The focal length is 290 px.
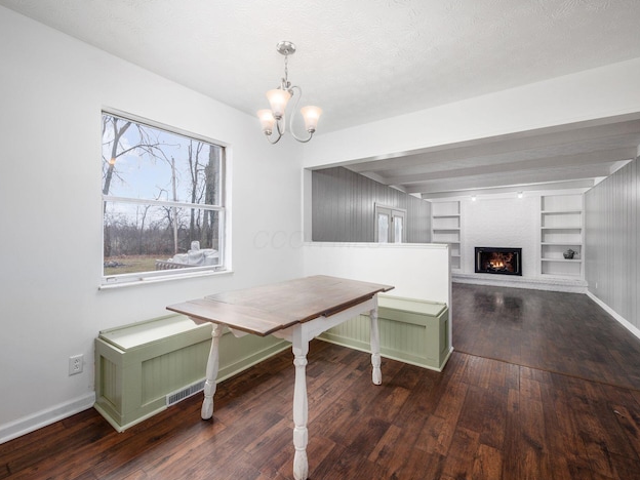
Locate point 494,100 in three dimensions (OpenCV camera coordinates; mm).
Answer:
(1565, -1255, 2650)

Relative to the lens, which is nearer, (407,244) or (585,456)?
(585,456)

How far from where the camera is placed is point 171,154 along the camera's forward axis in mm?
2616

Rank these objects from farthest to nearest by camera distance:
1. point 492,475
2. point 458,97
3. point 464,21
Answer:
1. point 458,97
2. point 464,21
3. point 492,475

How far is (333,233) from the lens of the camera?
447 cm

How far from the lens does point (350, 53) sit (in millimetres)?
2119

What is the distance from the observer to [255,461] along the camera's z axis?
1.62 meters

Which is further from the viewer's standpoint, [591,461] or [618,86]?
[618,86]

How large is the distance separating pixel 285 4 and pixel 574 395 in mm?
3380

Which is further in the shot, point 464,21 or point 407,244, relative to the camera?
point 407,244

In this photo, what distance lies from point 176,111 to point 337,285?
2.05 metres

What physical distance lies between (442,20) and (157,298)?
9.36ft

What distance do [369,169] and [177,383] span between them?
3960 millimetres

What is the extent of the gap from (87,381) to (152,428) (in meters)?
0.64

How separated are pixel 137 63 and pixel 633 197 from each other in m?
5.63

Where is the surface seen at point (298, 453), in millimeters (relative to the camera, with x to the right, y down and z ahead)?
(-109, 1096, 1509)

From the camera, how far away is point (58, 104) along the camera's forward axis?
1915mm

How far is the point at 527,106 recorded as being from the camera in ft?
8.23

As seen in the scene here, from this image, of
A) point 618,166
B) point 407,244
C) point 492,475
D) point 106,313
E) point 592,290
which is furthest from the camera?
point 592,290

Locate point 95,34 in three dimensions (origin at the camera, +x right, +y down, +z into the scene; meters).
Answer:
(-1.49, -1.37, 1.93)

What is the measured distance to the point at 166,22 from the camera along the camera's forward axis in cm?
181

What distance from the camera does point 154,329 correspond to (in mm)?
2238

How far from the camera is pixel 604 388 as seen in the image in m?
2.40
